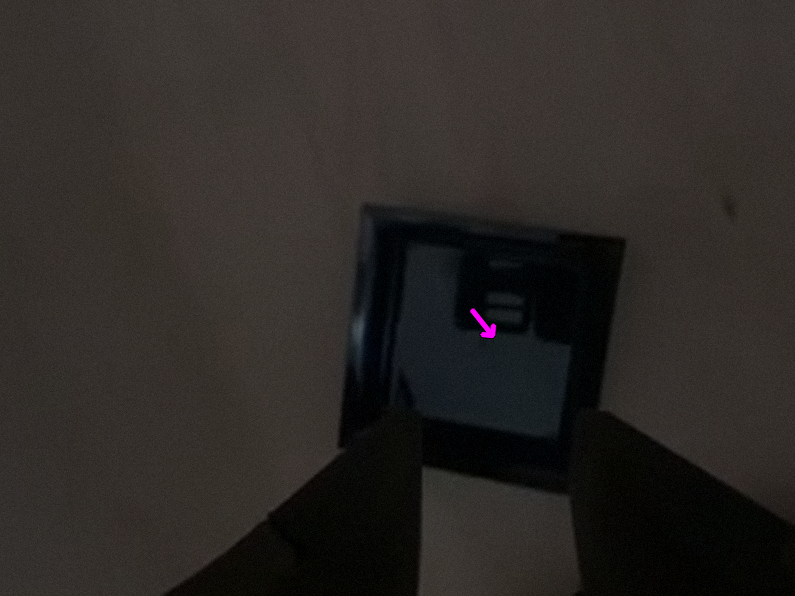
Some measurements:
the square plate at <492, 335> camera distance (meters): 0.219
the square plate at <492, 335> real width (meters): 0.063
